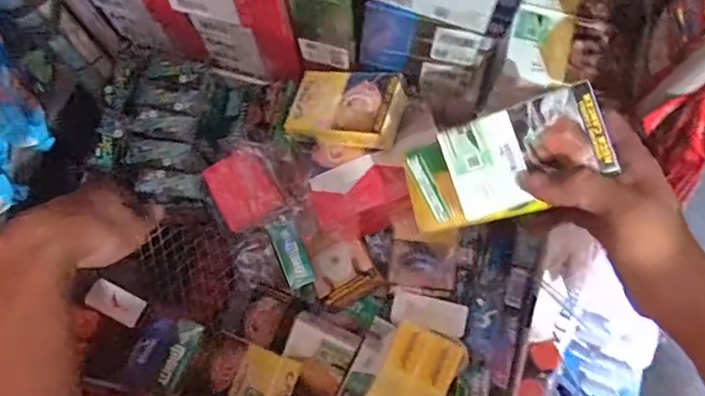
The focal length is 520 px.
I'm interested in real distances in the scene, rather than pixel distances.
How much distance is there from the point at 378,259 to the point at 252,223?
11.4 cm

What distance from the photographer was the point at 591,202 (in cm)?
26.9

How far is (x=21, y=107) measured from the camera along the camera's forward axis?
0.424 m

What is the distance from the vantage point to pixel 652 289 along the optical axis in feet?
0.901

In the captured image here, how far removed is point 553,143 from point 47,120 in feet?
1.358

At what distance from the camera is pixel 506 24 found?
321mm

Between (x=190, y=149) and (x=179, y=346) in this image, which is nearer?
(x=179, y=346)

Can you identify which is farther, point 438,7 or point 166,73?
point 166,73

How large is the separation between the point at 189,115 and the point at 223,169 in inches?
2.62

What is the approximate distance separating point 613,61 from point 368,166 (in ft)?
0.639

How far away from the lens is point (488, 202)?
30.7cm

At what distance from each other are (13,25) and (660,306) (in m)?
0.472

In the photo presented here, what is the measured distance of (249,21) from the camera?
393mm

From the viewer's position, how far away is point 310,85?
433 mm

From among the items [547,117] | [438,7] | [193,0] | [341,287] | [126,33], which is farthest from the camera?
[126,33]

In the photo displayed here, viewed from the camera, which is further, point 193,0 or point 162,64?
point 162,64

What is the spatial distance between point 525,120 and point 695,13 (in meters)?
0.137

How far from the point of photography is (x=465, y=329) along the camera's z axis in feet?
1.293

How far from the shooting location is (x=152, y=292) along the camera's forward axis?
0.508 meters

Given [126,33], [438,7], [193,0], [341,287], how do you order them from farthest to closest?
[126,33] → [341,287] → [193,0] → [438,7]

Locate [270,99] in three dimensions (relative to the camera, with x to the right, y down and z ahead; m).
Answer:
(-0.071, -0.086, 0.455)

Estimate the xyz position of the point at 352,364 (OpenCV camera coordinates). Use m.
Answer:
(0.000, 0.132, 0.416)

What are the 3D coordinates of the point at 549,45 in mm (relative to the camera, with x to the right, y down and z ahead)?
(145, -113, 386)
